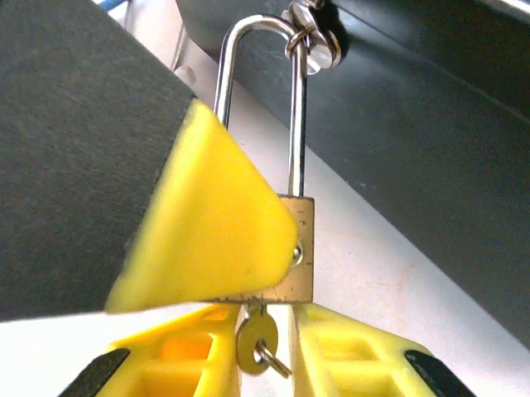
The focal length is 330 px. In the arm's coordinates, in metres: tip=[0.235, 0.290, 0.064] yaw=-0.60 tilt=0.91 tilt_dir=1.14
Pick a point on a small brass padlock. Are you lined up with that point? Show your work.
Small brass padlock: pixel (301, 248)
Where the gripper would land, going straight down: (268, 314)
Gap right in the image ≈ 0.013 m
Gap up in the image ≈ 0.013 m
Image right, in the arm's axes = (cos(yaw), sin(yaw)) = (cos(-0.60), sin(-0.60)) = (0.825, -0.565)
Image up, in the arm's axes = (-sin(yaw), cos(yaw)) = (0.565, 0.825)
Move = gap right × image right + gap up × image up = 0.013 × (0.825, -0.565) + 0.013 × (0.565, 0.825) = (0.018, 0.003) m
New position = tip + move = (0.235, 0.290) + (0.018, 0.003) = (0.253, 0.293) m
Distance to move = √(0.018² + 0.003²) = 0.018 m
Lined up (within 0.02 m)? 0.018 < 0.02, so yes
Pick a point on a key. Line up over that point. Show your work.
Key: pixel (254, 339)
Where the gripper would land, going straight down: (268, 314)
Gap right in the image ≈ 0.000 m
Gap up in the image ≈ -0.007 m
Image right, in the arm's axes = (cos(yaw), sin(yaw)) = (cos(-0.60), sin(-0.60)) = (0.825, -0.565)
Image up, in the arm's axes = (-sin(yaw), cos(yaw)) = (0.565, 0.825)
Move = gap right × image right + gap up × image up = 0.000 × (0.825, -0.565) + (-0.007) × (0.565, 0.825) = (-0.004, -0.006) m
New position = tip + move = (0.235, 0.290) + (-0.004, -0.006) = (0.231, 0.284) m
Distance to move = √((-0.004)² + (-0.006)²) = 0.007 m
Lined up already (within 0.02 m)? 0.007 < 0.02, so yes
